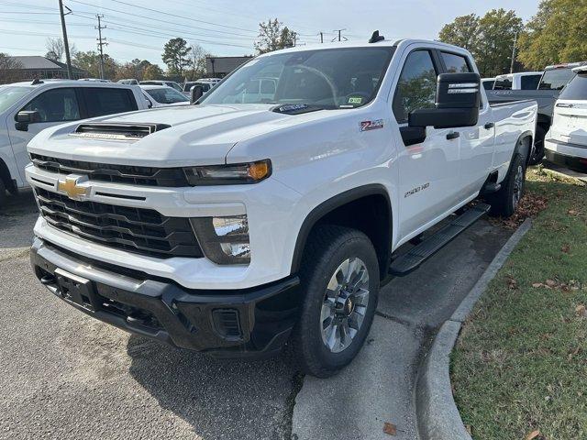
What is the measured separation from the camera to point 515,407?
2.35 metres

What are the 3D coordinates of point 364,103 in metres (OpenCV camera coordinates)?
(0.47, -0.77, 2.91)

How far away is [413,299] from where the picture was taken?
3828 millimetres

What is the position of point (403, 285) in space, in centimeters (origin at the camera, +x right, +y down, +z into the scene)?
(102, 61, 409)

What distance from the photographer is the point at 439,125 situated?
2.86m

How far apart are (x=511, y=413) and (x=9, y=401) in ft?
9.36

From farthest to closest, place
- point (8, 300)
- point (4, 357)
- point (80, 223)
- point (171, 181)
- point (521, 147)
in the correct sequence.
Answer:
point (521, 147)
point (8, 300)
point (4, 357)
point (80, 223)
point (171, 181)

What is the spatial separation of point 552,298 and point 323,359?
2020mm

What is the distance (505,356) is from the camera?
108 inches

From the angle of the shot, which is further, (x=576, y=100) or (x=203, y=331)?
(x=576, y=100)

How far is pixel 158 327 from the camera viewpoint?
2.24m

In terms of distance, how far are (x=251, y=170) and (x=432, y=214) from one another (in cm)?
223

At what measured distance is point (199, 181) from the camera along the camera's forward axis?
2020mm

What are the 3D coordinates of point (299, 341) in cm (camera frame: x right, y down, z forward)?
(3, 67, 242)

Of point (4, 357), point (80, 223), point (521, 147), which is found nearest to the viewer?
point (80, 223)

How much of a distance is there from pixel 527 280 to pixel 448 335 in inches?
48.9

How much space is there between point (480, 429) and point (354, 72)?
93.7 inches

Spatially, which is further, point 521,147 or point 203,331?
point 521,147

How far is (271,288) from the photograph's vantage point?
213cm

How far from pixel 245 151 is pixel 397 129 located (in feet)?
4.47

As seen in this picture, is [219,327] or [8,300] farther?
[8,300]

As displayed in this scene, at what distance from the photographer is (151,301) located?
2.09m

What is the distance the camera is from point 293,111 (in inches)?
107
